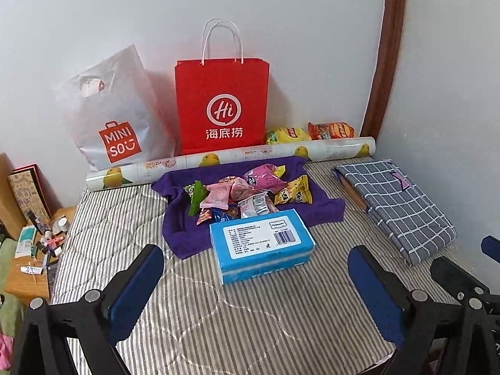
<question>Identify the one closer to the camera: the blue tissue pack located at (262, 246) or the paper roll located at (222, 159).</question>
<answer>The blue tissue pack</answer>
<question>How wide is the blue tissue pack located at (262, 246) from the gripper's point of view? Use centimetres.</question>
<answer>9.9 centimetres</answer>
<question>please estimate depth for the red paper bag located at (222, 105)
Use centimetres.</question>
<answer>53.3 centimetres</answer>
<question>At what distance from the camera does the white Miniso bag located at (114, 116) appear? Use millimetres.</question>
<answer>430 millimetres</answer>
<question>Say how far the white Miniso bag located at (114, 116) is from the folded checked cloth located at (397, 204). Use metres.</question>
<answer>0.697 metres</answer>
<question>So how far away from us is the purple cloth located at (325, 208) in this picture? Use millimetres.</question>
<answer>454 millimetres</answer>
